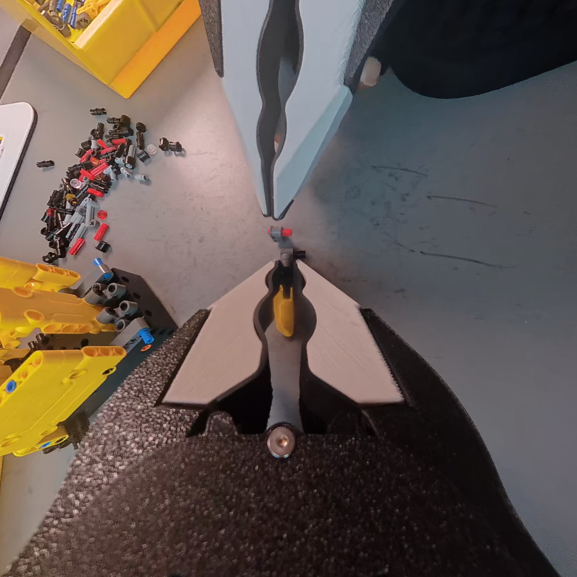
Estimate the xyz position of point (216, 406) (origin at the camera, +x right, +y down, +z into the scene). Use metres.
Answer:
(-0.019, 0.031, 0.063)

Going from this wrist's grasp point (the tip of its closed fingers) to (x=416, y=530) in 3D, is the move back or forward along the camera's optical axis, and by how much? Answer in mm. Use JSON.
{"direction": "back", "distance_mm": 112}

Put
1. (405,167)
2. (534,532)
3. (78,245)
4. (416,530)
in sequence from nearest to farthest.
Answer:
1. (416,530)
2. (534,532)
3. (405,167)
4. (78,245)

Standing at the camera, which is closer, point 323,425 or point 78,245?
point 323,425

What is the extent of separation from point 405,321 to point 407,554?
115 millimetres

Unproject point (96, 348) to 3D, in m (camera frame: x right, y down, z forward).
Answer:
(-0.099, 0.031, 0.125)

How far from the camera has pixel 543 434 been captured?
0.116 metres

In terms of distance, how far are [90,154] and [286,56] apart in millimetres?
212

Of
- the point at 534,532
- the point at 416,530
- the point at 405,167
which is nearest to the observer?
the point at 416,530

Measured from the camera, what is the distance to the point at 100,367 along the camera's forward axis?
0.422 ft

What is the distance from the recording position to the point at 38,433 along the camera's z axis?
0.131 m

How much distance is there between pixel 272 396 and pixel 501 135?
0.697 ft

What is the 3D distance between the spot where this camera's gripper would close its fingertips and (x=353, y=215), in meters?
0.056

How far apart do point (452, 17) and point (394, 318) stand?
191mm

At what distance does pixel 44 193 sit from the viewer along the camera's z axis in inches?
9.30

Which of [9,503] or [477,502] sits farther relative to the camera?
[9,503]

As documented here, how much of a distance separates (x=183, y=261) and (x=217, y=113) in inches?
5.22

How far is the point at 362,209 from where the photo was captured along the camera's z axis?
16.1 cm

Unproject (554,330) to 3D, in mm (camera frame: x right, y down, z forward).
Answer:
(135, 22, 123)

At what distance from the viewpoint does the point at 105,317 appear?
0.140 m

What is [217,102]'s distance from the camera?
0.210 meters

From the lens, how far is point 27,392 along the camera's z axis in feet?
0.348

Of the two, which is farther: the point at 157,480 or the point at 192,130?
the point at 192,130

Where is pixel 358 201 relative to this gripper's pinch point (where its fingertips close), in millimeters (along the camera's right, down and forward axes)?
(47, -44, 10)

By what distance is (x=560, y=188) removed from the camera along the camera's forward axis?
0.446 feet

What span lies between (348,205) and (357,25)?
8.8 centimetres

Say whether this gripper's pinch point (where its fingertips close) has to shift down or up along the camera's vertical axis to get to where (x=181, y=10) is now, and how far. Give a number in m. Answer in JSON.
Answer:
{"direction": "up", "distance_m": 0.240}
